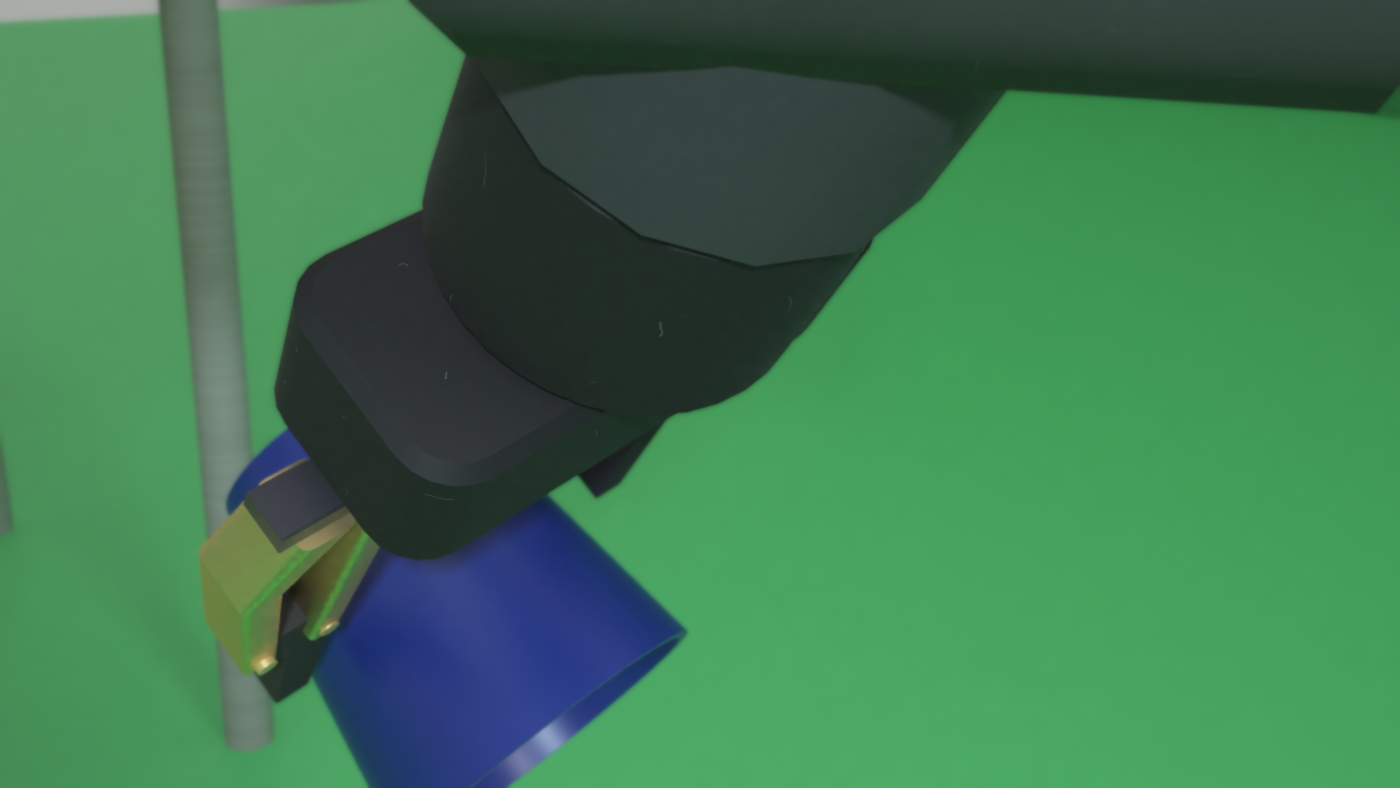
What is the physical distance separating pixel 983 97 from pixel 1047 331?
1.54 m

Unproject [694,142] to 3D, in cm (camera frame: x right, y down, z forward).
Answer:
(-0.1, -3.1, 18.6)

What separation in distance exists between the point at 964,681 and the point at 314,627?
0.72 metres

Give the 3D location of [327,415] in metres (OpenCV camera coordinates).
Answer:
(-0.061, 0.004, 0.249)

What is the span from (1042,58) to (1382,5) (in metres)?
0.03

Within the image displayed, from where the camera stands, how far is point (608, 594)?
37.5 cm

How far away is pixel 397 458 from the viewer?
236mm

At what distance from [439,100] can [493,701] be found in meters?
2.81

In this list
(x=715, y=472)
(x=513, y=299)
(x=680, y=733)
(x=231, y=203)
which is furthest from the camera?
(x=715, y=472)

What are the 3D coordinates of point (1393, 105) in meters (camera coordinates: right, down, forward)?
(1.453, -0.604, 3.169)

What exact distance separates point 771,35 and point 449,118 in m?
0.09

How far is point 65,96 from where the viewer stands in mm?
2950

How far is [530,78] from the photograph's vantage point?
197 mm

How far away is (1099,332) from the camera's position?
1.69 metres

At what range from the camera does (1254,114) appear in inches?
124.95

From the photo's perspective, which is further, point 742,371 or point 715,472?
point 715,472

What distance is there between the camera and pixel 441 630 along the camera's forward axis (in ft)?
1.17

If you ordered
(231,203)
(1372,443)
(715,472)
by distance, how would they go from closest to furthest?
1. (231,203)
2. (715,472)
3. (1372,443)

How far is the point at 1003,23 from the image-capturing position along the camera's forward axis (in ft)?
0.49

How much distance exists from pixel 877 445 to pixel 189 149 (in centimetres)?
74.6

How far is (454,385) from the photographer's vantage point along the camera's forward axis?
0.24m

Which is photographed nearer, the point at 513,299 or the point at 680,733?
the point at 513,299
